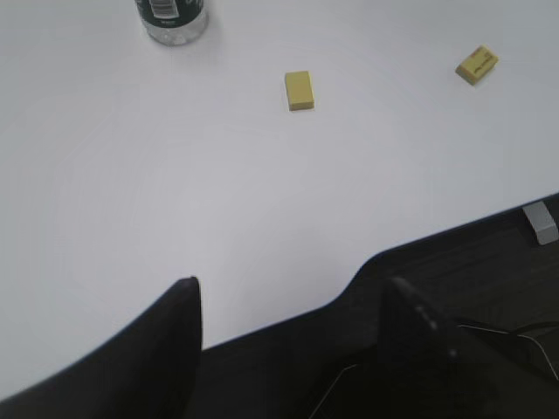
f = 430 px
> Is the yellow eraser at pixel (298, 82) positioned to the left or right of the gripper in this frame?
right
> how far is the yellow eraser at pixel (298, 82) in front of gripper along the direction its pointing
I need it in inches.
about 11.4 in
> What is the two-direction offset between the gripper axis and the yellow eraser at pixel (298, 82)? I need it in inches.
0.5 in right, 1.1 in up
